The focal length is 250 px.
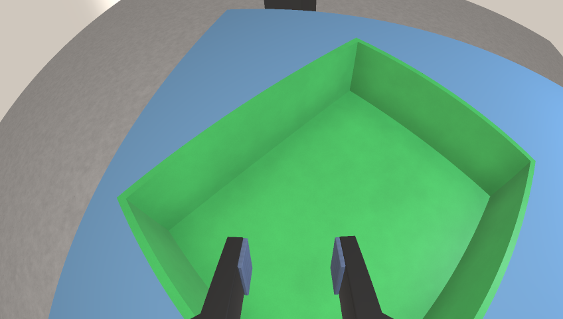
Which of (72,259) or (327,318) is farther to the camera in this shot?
(72,259)

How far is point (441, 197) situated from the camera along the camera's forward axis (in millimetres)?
223

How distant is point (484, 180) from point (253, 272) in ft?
0.867

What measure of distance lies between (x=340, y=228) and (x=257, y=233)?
0.075 meters

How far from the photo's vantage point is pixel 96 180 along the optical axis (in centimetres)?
127.4

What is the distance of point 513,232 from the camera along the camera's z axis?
0.403 ft

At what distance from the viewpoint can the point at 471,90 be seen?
317 mm

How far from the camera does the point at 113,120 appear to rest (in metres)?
1.556

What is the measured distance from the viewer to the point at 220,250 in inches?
8.29

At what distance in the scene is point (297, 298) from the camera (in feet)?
0.606

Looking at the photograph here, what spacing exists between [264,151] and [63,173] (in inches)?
74.83

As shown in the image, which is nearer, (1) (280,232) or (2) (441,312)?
(2) (441,312)

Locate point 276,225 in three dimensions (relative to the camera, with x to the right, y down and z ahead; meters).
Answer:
(-0.005, 0.060, 0.222)

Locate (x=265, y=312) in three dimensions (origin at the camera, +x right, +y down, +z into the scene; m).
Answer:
(-0.013, 0.126, 0.179)

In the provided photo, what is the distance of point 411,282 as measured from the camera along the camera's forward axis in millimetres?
182

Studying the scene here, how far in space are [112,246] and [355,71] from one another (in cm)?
34.9

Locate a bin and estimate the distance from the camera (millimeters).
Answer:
[336,179], 244 millimeters

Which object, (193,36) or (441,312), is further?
(193,36)
